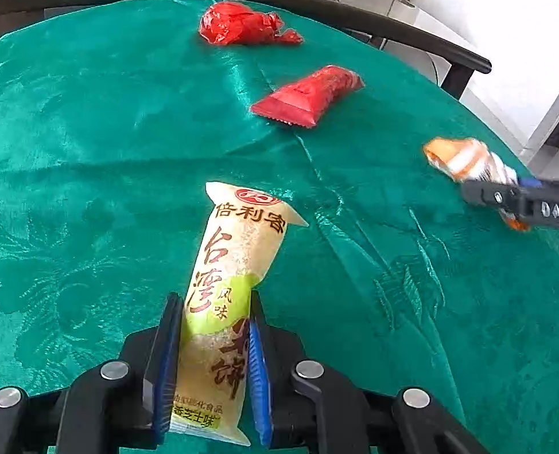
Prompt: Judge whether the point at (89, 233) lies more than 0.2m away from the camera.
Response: no

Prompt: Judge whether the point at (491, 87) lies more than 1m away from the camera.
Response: yes

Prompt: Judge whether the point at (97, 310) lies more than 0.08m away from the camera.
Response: yes

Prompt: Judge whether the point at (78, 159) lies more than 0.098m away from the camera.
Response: yes

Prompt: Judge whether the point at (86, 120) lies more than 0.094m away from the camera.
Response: yes

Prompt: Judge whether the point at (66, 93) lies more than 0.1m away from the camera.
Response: yes

